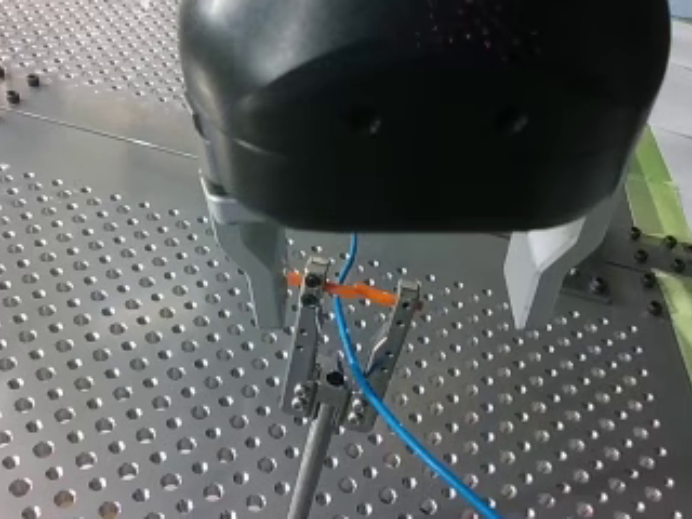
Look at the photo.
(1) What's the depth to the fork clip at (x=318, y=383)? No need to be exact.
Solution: I'd say 20 centimetres.
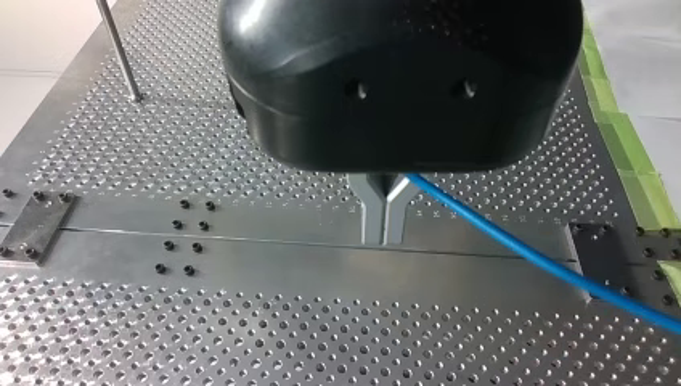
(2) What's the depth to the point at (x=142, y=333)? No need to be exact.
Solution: I'd say 47 centimetres.
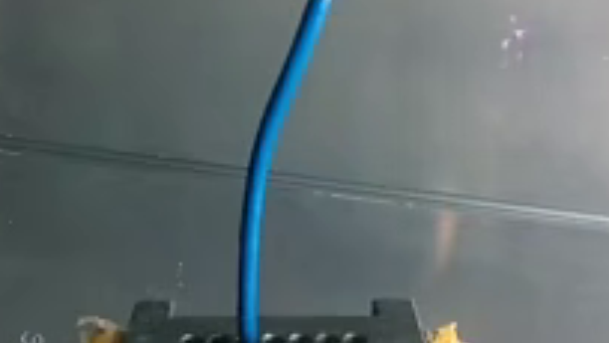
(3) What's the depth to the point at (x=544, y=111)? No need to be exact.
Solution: I'd say 22 centimetres.
